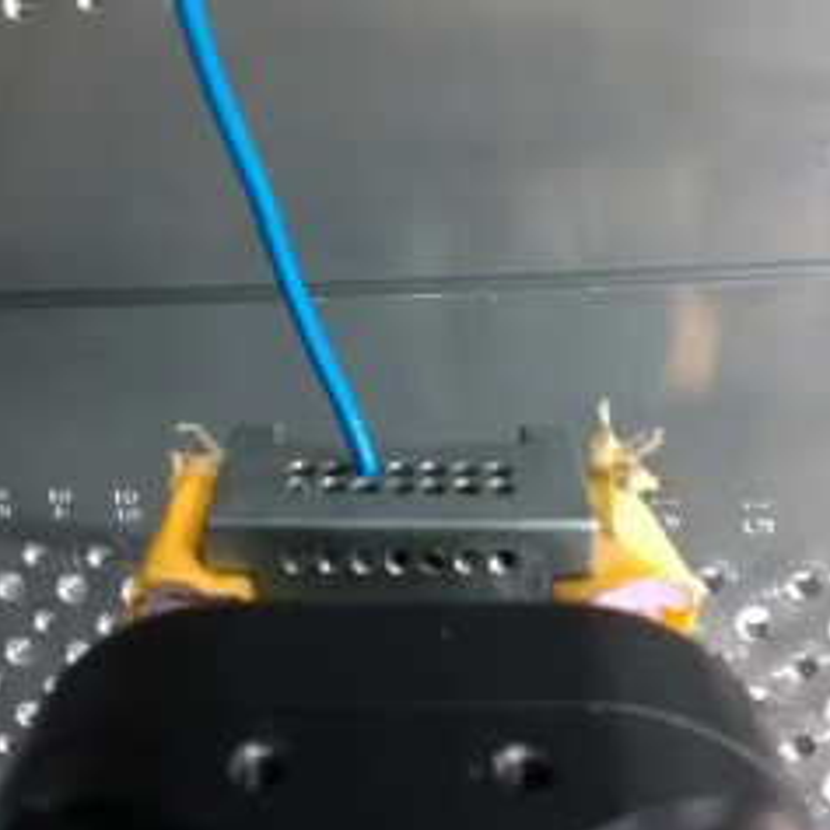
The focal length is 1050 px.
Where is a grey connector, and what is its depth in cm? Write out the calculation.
Position in the image: (393, 499)
Edge pixels: (211, 511), (590, 511)
Span in pixels = 590 - 211 = 379 px
Actual span ~ 4.3 cm
Distance = focal length * actual span / span in pixels = 1050 * 4.3 / 379 = 11.9 cm
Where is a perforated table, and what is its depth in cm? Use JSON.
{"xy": [744, 173], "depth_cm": 22.1}
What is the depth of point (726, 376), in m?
0.23
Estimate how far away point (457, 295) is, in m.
0.24
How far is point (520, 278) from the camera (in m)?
0.24
